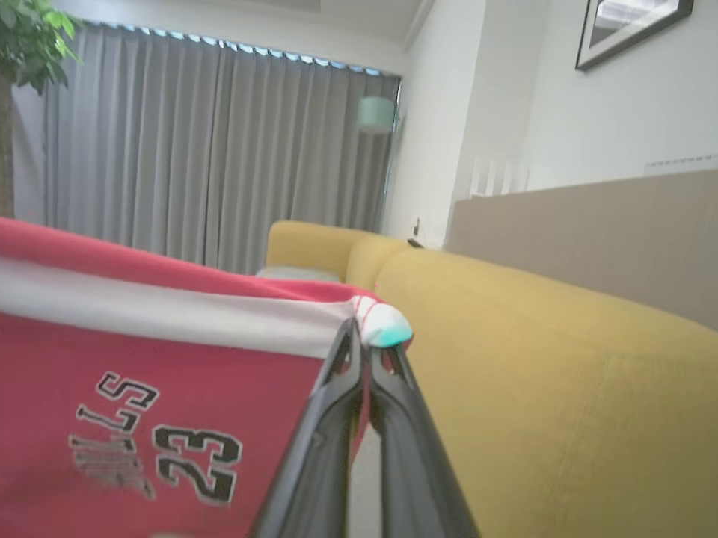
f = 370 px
Where along the depth axis is the spot at pixel (695, 103), counting from the camera in m? Number only.
=> 0.85
Depth check: is the spot at pixel (335, 231) in front of the spot at pixel (174, 251) from the camera's point of view? Reply YES or NO.
=> YES
Give the depth of the spot at pixel (499, 155) relative to the camera. In m, please. Number only.
=> 1.60
Estimate the camera's range to the spot at pixel (612, 489). In m, please. Number only.
=> 0.33
Which has the lower depth value, the spot at pixel (505, 37) or the spot at pixel (399, 190)?
=> spot at pixel (505, 37)
Tell me the distance between the spot at pixel (499, 155) and the spot at pixel (174, 251). In m, please. Number only.
=> 2.78
What distance separates the spot at pixel (399, 190) from the spot at pixel (695, 103) in m? Number only.
=> 2.01
